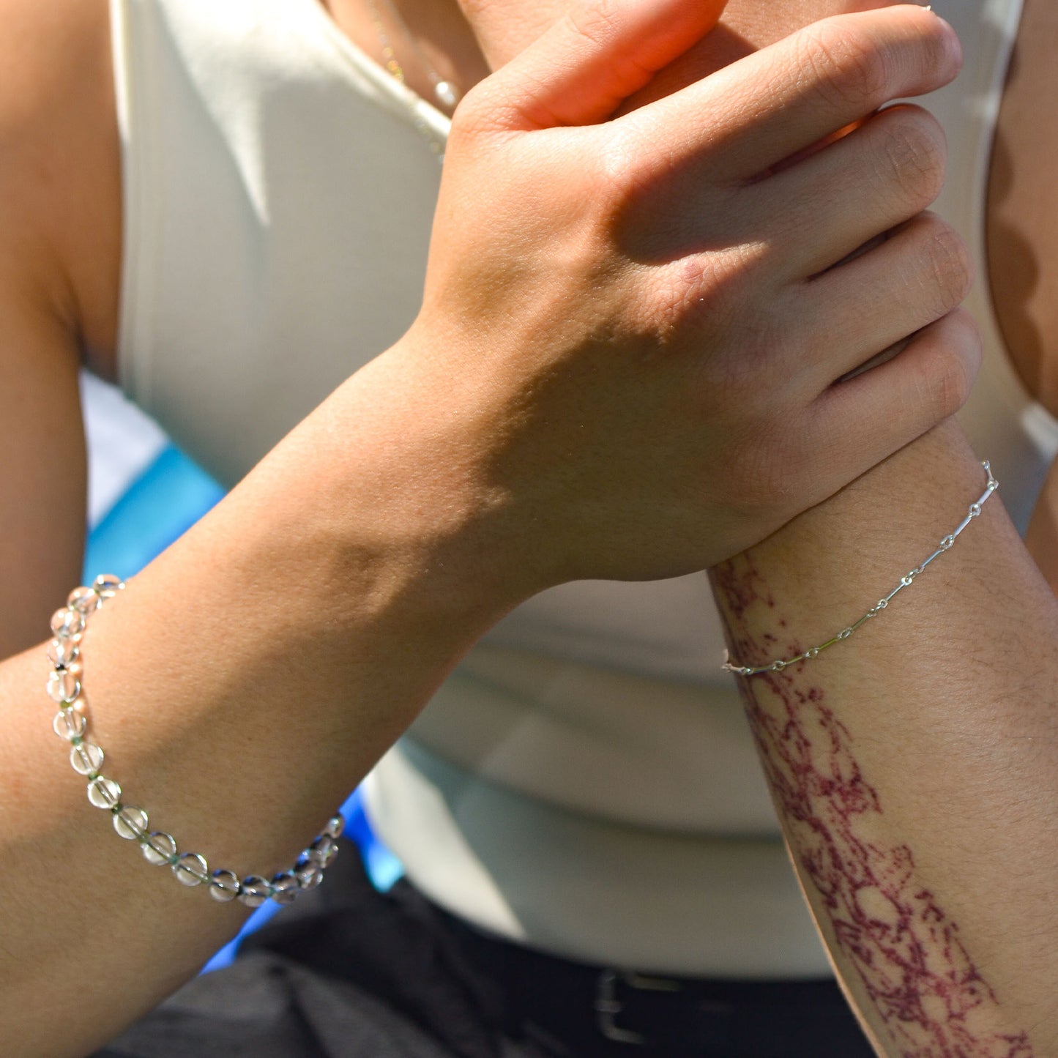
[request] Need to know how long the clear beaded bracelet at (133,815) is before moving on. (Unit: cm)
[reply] 6.9
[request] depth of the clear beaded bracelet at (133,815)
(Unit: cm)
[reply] 33.8
